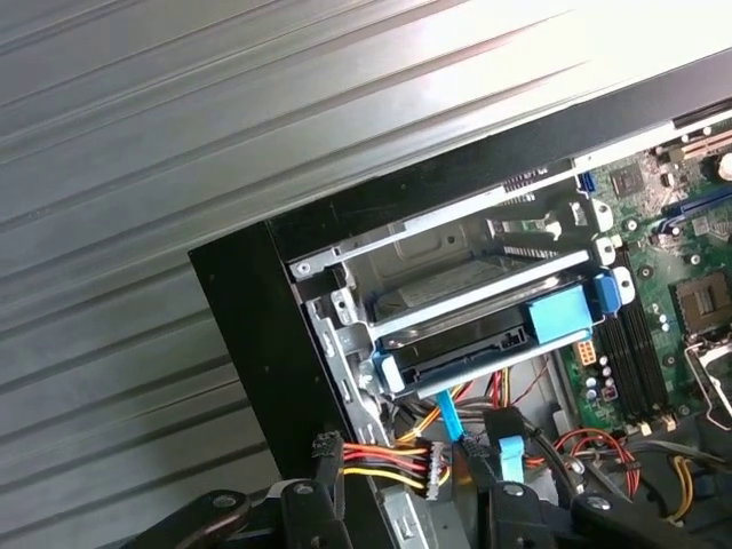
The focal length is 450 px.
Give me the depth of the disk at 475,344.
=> Approx. 21.0 centimetres
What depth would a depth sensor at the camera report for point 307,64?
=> Approx. 34.1 centimetres
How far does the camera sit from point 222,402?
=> Approx. 37.0 centimetres
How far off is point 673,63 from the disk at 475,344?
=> Approx. 30.6 centimetres
